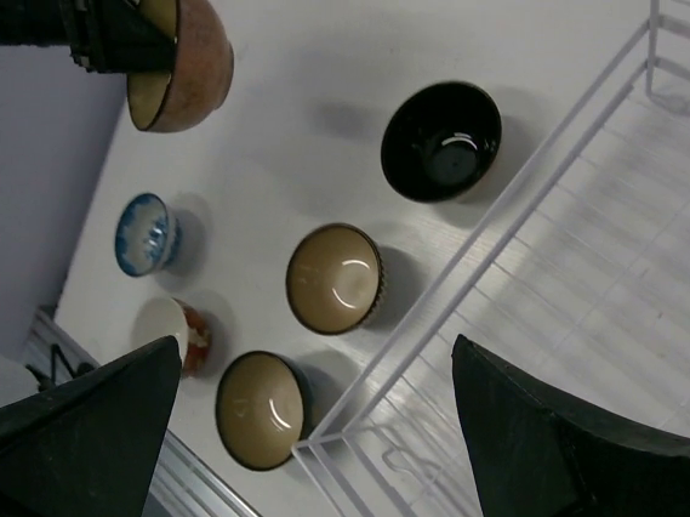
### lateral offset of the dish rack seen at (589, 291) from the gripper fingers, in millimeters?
Best guess: 222 millimeters to the right.

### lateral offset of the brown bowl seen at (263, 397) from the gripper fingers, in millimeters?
Best guess: 73 millimeters to the left.

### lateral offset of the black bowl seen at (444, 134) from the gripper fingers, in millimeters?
Best guess: 114 millimeters to the right.

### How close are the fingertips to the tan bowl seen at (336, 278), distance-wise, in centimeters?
I estimate 37.8 centimeters.

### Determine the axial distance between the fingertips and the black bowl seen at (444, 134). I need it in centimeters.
33.5 centimeters forward.

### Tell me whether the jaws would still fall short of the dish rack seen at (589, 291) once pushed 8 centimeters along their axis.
yes

